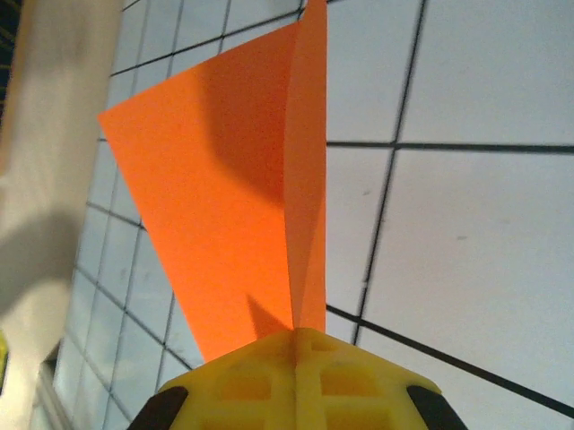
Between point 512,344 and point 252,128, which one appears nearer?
point 252,128

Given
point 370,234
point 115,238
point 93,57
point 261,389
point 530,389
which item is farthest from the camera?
point 93,57

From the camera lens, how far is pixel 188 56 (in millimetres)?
372

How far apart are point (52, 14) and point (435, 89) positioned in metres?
0.629

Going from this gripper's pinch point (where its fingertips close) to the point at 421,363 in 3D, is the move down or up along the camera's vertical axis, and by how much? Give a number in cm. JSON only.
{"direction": "down", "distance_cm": 3.7}

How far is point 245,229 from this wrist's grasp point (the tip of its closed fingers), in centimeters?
4.6

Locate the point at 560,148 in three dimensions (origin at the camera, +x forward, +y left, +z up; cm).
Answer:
(14.3, -11.2, 2.9)

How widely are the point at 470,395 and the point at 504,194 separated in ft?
0.297

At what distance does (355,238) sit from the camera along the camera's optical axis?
206mm

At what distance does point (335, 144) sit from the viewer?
224 millimetres

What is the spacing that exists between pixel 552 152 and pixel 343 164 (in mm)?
105

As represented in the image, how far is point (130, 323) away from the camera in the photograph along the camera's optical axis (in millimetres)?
398

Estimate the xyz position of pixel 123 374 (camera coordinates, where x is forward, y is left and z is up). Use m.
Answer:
(0.398, 0.185, -0.176)

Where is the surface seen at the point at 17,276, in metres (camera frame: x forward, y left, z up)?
(0.570, 0.438, -0.094)

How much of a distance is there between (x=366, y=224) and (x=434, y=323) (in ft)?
0.207

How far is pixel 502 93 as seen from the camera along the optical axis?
0.526ft

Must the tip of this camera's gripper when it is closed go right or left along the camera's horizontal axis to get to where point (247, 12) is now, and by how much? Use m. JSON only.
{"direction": "left", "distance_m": 0.037}

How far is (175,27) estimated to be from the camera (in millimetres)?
402

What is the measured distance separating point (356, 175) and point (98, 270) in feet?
1.377

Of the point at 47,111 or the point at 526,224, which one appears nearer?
the point at 526,224

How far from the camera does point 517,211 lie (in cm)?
15.1

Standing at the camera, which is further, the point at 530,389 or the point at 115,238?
the point at 115,238

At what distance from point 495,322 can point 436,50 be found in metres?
0.138

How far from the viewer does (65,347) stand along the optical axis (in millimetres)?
547

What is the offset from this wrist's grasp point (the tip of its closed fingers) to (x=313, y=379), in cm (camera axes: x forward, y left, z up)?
(-2.7, -0.3, 0.4)

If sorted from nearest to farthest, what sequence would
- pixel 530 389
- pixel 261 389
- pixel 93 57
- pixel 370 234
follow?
1. pixel 261 389
2. pixel 530 389
3. pixel 370 234
4. pixel 93 57

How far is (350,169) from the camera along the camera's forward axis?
21.4cm
